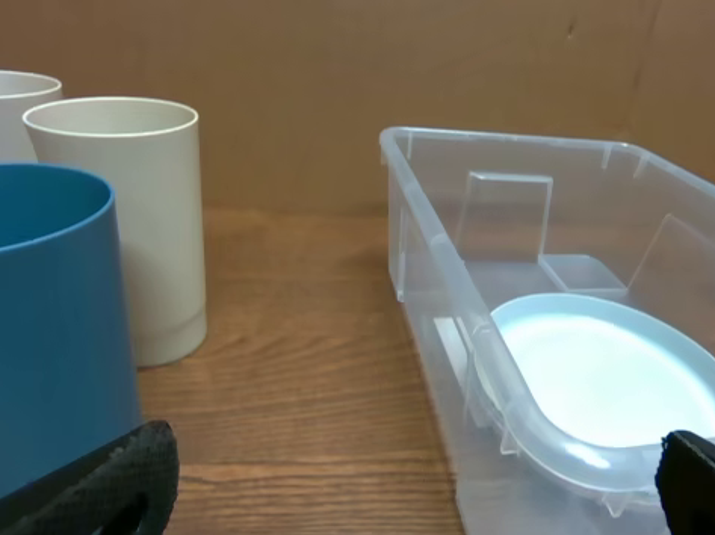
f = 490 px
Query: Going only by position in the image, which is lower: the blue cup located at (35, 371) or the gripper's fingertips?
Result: In the image, the gripper's fingertips appear lower than the blue cup located at (35, 371).
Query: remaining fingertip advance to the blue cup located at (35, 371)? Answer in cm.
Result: The remaining forward travel before the fingers are even with the blue cup located at (35, 371) is 8.2 cm.
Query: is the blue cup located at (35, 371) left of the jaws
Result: yep
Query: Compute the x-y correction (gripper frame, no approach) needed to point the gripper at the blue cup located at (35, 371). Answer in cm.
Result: To line the gripper up with the blue cup located at (35, 371) in its own frame, it should move 15.0 cm left and 4.5 cm down.
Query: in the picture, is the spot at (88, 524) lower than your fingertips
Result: Yep.
